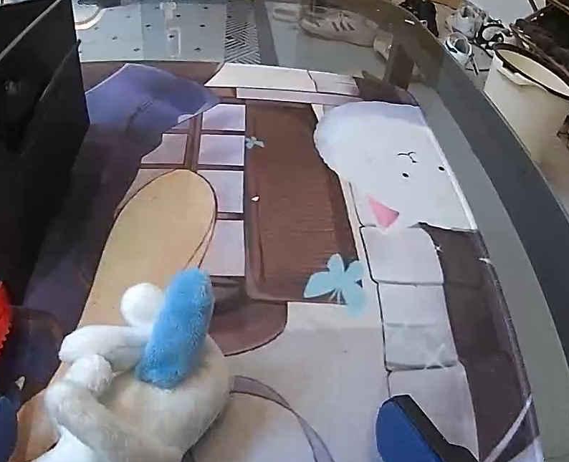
Find the real distance, not the image one, between the white plush toy at [119, 427] and the printed mat at [282, 226]. Tell me briefly. Approximately 10.8cm.
Can you tell how far the spot at [384, 238] is from the camera? Tell me briefly. Somewhere near 18.1cm.
Give me the depth of the spot at [23, 313]. Tell me briefly. Somewhere near 13.0cm.
Is the white plush toy at [119, 427] nearer the camera than the printed mat at [282, 226] is? (yes/no) yes
Between the spot at [97, 438] and the spot at [39, 162], what's the distance? Tell me briefly. Roughly 10.9cm in a straight line.
